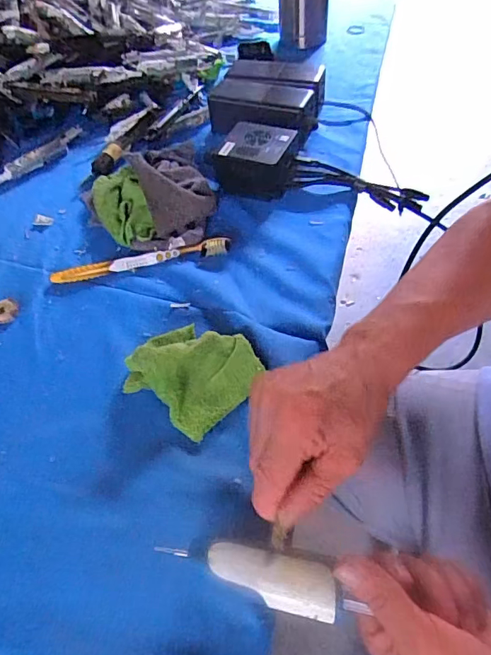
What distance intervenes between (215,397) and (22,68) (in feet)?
1.805

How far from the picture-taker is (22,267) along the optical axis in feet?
1.642

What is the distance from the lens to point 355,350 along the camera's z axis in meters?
0.309

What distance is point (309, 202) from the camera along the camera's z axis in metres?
0.529

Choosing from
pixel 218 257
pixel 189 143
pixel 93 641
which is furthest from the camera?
pixel 189 143

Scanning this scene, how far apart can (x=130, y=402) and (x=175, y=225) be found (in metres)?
0.203

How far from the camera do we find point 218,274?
1.511 feet

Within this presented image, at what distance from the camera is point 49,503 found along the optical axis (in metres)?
0.339

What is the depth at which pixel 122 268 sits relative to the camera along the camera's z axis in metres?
0.480

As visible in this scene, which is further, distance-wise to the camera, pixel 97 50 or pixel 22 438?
pixel 97 50

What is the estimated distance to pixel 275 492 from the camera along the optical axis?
0.886 feet

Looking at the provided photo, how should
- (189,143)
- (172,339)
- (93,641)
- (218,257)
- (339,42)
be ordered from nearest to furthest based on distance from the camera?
1. (93,641)
2. (172,339)
3. (218,257)
4. (189,143)
5. (339,42)

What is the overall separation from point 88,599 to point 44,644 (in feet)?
0.110

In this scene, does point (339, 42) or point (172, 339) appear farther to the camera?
point (339, 42)

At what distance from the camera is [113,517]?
1.067 feet

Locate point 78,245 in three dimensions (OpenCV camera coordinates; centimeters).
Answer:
(-18.1, -8.7, 50.9)

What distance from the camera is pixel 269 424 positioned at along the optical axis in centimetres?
28.2

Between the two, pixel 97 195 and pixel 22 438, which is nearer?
pixel 22 438

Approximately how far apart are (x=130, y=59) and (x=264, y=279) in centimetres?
41.8

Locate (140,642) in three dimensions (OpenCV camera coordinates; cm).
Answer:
(-6.4, 19.3, 27.7)

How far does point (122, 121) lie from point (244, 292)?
1.143 ft

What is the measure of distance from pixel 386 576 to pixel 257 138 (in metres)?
0.446

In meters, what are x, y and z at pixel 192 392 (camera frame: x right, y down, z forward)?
(-0.043, 0.054, 0.375)
